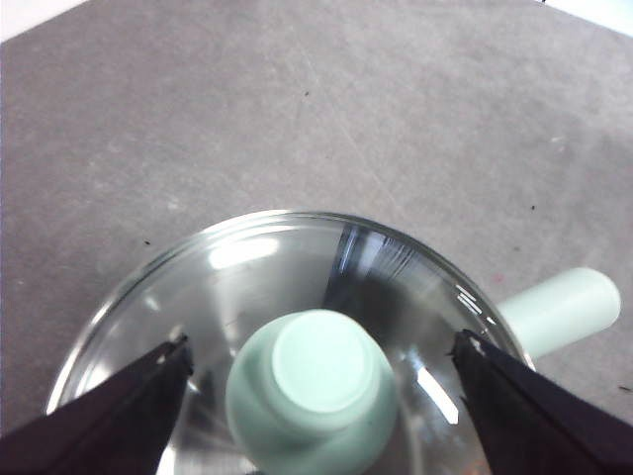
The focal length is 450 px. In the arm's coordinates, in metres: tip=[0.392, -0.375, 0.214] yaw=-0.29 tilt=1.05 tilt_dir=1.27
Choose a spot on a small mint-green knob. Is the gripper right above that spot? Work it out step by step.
Small mint-green knob: pixel (316, 387)
Where the gripper would land: (327, 345)
Offset right in the picture ≈ -0.003 m
Offset up in the picture ≈ -0.014 m
Picture right, in the arm's axes = (cos(yaw), sin(yaw)) = (cos(-0.29), sin(-0.29)) = (0.958, -0.286)
Picture up, in the arm's axes = (-sin(yaw), cos(yaw)) = (0.286, 0.958)
Move = offset right · picture right + offset up · picture up = -0.003 · (0.958, -0.286) + (-0.014) · (0.286, 0.958) = (-0.007, -0.013) m
Goal = tip + move = (0.392, -0.375) + (-0.007, -0.013) = (0.385, -0.388) m
Length of the move = √((-0.007)² + (-0.013)²) = 0.015 m
Lined up (within 0.02 m)? 0.015 < 0.02, so yes
